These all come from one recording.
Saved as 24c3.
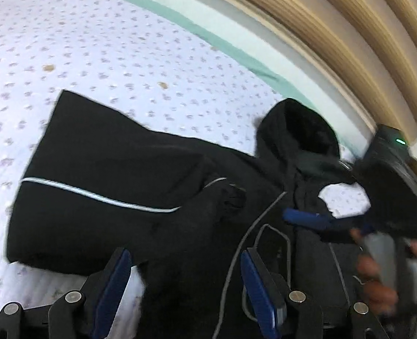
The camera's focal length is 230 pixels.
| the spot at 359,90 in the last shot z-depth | 70.2 centimeters |
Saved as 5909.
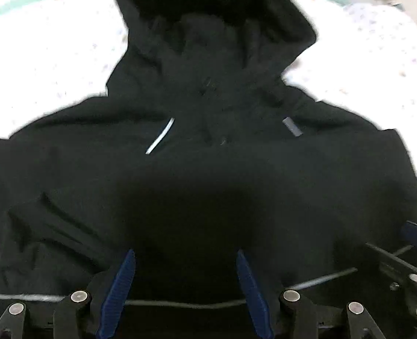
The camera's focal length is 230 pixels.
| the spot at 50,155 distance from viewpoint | 16.7 centimeters |
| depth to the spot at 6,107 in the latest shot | 22.0 centimeters |
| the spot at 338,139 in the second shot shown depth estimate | 22.4 centimeters |
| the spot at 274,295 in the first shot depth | 7.3 centimeters |
